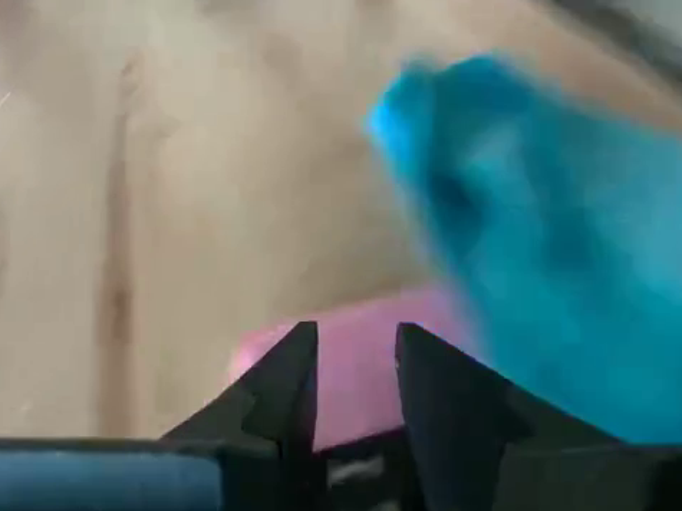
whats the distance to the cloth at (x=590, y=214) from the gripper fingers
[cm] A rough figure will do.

11

